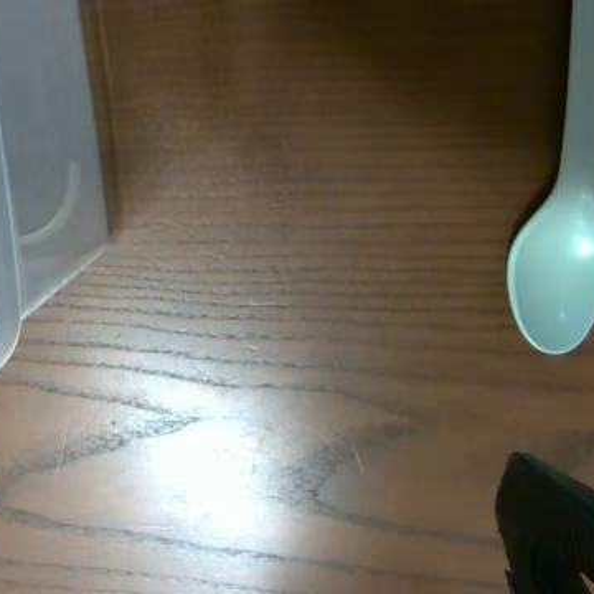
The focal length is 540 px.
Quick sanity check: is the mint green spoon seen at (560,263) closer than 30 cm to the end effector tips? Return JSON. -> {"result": true}
